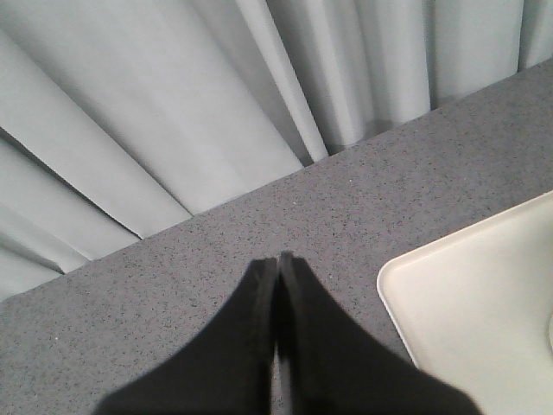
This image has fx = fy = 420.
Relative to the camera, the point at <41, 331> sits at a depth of 0.627 m.
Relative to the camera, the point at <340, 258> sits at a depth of 0.544 m.
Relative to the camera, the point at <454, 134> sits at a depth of 0.607 m.
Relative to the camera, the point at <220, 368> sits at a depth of 0.067 m.
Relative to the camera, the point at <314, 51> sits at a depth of 0.551 m.
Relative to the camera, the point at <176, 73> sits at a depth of 0.495 m.
